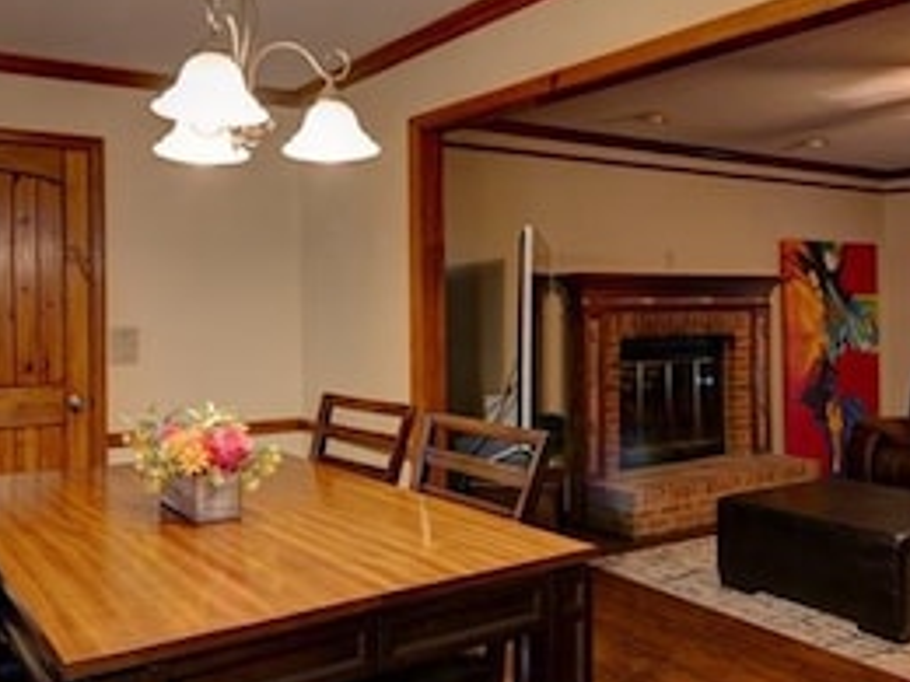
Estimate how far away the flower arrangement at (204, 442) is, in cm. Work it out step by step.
Edges: (128, 448), (281, 446)
True size: about 33.4 cm
Apparent size = sqrt((281 - 128)^2 + (448 - 446)^2) = 153 px
Focal length: about 930 px
Depth = focal length * true size / apparent size = 930 * 33.4 / 153 = 203.0 cm
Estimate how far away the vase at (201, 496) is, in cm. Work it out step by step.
Edges: (159, 498), (242, 502)
True size: about 17.9 cm
Apparent size = sqrt((242 - 159)^2 + (502 - 498)^2) = 83 px
Depth = focal length * true size / apparent size = 930 * 17.9 / 83 = 200.6 cm
